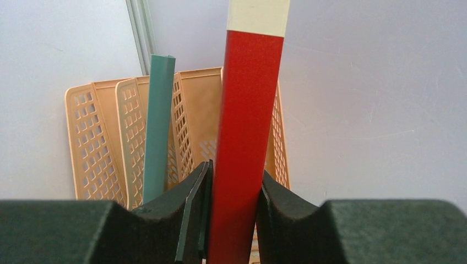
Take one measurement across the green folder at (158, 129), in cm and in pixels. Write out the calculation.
Real size ≈ 1.9 cm
Edges: (146, 128), (168, 130)
Apparent size = √((168 − 146)² + (130 − 128)²) = 22 px
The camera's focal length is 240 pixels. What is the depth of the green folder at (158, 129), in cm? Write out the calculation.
Distance = focal length × real size ÷ apparent size = 240 × 1.9 ÷ 22 = 20.7 cm
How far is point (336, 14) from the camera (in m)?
0.38
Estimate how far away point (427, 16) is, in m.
0.34
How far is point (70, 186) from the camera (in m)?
0.40
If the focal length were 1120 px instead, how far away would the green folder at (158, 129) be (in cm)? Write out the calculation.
Distance = focal length × real size ÷ apparent size = 1120 × 1.9 ÷ 22 = 96.7 cm
